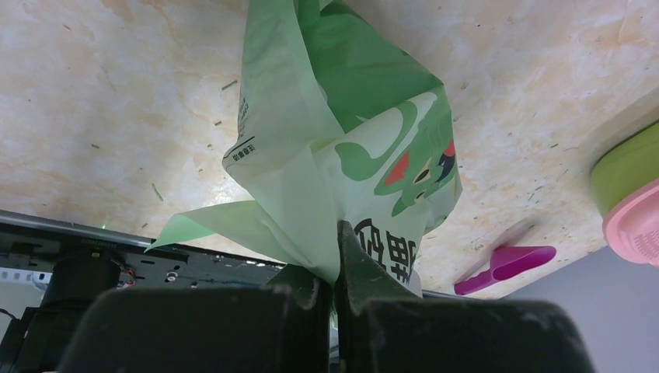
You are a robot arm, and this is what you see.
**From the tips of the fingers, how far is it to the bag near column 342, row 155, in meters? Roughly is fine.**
0.03 meters

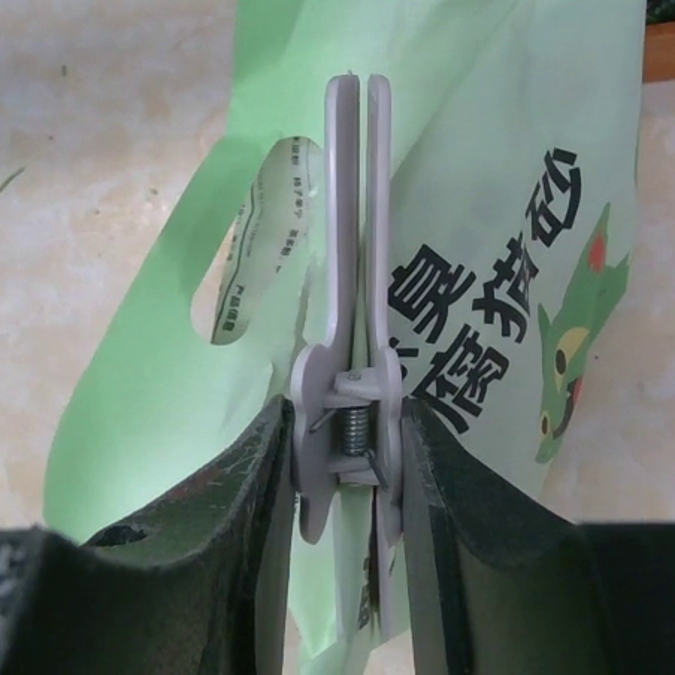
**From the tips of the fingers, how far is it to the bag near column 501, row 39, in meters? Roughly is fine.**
0.11 meters

